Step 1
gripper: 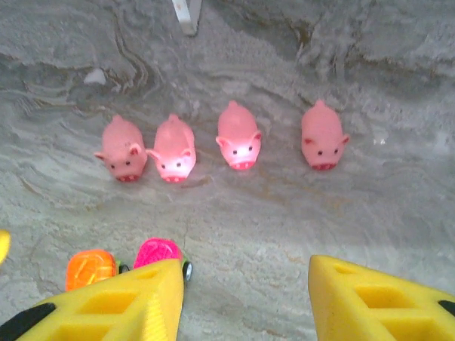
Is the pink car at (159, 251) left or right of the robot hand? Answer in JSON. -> {"answer": "left"}
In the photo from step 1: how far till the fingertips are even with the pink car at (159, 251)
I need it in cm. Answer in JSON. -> {"answer_cm": 6.8}
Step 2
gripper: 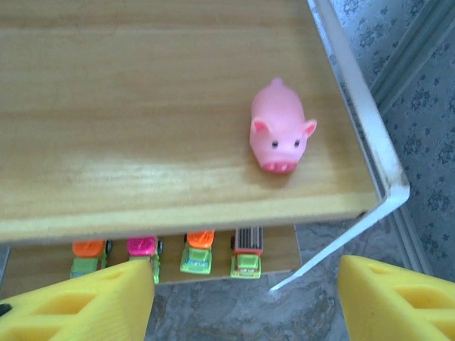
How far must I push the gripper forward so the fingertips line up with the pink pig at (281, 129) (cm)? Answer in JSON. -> {"answer_cm": 6.8}
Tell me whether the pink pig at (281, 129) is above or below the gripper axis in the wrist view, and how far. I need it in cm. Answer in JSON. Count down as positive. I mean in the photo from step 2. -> {"down_cm": -2.3}
